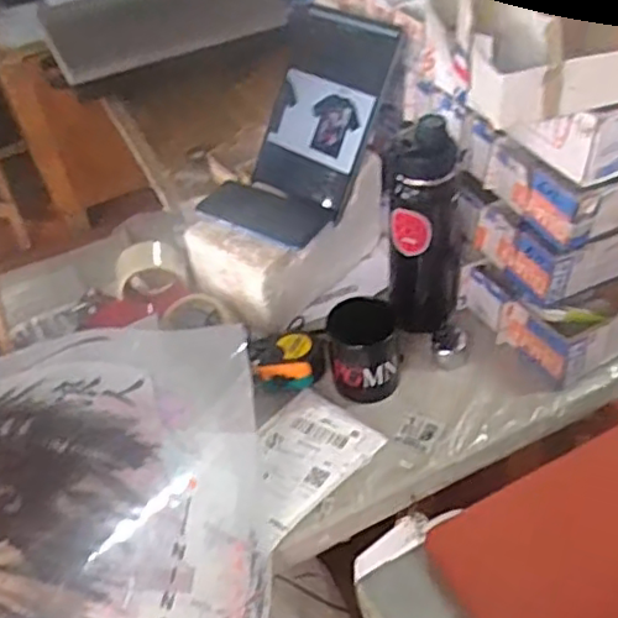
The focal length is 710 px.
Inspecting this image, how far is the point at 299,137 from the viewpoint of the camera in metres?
0.985

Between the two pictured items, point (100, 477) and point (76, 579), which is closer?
point (76, 579)

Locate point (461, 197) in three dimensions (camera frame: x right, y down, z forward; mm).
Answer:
(190, -139, 882)

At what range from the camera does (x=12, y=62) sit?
2301 millimetres

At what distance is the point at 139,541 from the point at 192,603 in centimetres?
7.4

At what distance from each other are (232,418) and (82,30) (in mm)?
1239

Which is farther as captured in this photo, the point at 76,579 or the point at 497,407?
the point at 497,407

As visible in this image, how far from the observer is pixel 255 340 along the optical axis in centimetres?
92.0

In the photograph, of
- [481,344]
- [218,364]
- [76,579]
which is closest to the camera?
[76,579]

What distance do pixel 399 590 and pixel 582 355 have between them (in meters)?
0.398

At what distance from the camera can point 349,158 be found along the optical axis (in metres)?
0.934

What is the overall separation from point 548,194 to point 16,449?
58.7 centimetres

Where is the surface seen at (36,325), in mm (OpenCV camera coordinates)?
(-375, 23, 983)

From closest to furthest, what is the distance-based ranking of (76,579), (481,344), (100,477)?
1. (76,579)
2. (100,477)
3. (481,344)

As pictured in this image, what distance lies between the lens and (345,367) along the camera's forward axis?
0.831 meters

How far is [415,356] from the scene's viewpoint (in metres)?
0.898

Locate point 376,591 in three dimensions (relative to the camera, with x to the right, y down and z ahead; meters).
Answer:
(0.053, 0.221, 0.556)

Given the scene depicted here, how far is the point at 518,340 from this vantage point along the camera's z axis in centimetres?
87.5

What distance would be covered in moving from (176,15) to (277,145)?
0.930 meters

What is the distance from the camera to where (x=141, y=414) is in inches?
27.92

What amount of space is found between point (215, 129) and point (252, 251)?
27.49 inches

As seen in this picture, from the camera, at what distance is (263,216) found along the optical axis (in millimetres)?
1033
